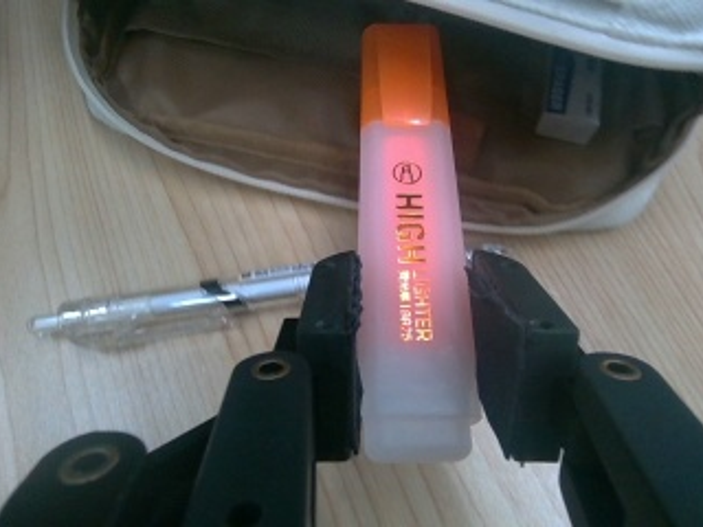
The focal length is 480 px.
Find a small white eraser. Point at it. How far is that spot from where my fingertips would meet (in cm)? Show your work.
Where the fingertips would meet: at (410, 290), depth: about 11.2 cm
Small white eraser: at (572, 99), depth: about 16.2 cm
Forward = object depth - fingertip depth = 16.2 - 11.2 = 5.0 cm
Right of the fingertips: about 5.9 cm
Down from the fingertips: about -6.2 cm
Total distance = sqrt(forward^2 + right^2 + down^2) = sqrt(5.0^2 + 5.9^2 + (-6.2)^2) = 9.9 cm
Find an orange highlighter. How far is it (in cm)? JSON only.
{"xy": [407, 220], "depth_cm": 9.1}
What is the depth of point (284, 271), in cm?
14.7
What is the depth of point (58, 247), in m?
0.161
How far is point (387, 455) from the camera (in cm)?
8.4
